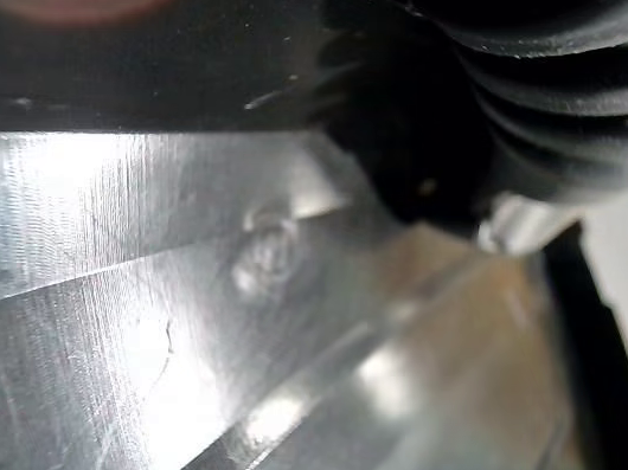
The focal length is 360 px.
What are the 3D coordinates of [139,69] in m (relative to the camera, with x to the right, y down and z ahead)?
(-0.032, -0.030, 0.067)

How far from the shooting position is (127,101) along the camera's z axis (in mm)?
71

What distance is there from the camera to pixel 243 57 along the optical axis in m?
0.075

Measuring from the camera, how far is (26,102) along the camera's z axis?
6.2 cm

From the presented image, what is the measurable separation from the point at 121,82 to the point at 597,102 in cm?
7.9

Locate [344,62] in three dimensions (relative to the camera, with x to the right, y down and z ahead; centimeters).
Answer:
(0.7, -4.0, 8.7)

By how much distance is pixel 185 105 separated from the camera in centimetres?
7.9

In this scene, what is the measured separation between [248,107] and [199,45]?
20 millimetres

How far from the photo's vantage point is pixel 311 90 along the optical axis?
0.092 metres

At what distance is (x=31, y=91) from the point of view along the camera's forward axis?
0.199ft

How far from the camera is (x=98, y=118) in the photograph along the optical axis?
0.070 m

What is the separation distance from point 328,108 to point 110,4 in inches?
2.29

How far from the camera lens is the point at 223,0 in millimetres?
62

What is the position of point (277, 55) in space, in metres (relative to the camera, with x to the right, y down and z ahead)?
(-0.008, -0.038, 0.078)

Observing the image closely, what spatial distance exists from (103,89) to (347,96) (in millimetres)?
60

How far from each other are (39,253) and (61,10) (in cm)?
4.0

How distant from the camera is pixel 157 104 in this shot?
7.5 cm

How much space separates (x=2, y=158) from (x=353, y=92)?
79 mm
